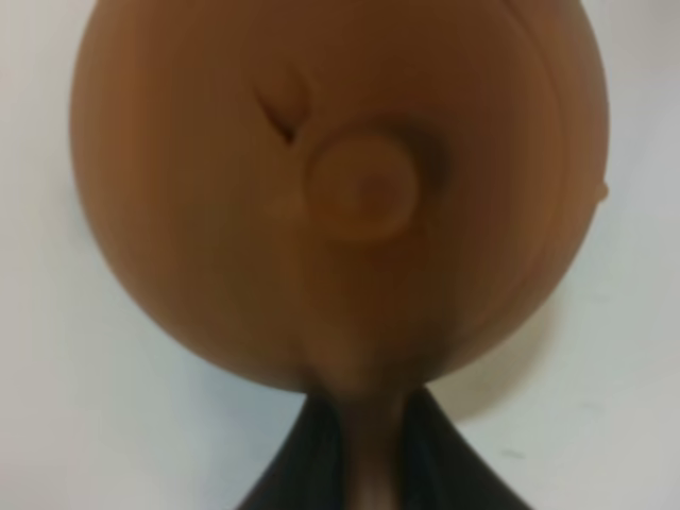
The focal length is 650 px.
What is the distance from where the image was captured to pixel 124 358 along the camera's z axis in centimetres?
25.0

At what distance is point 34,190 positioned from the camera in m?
0.22

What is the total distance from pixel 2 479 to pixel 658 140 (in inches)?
13.81

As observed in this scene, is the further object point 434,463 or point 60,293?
point 60,293

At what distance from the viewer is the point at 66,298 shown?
235mm

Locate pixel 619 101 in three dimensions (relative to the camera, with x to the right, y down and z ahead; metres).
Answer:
(0.140, -0.078, 0.330)

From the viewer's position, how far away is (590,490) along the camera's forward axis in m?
0.43

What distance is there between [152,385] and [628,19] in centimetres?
27.6

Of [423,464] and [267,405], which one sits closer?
[423,464]

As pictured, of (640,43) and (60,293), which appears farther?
(640,43)

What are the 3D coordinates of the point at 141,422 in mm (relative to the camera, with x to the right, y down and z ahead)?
(-81, 67, 262)

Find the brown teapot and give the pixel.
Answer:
(340, 191)

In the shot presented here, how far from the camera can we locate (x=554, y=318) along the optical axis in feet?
1.18

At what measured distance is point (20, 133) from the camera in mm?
211

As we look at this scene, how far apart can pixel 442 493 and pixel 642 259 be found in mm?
339

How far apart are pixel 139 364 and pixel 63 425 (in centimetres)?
3.5

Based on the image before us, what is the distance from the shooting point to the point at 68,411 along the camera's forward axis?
247mm

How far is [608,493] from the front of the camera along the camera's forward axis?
1.447 feet
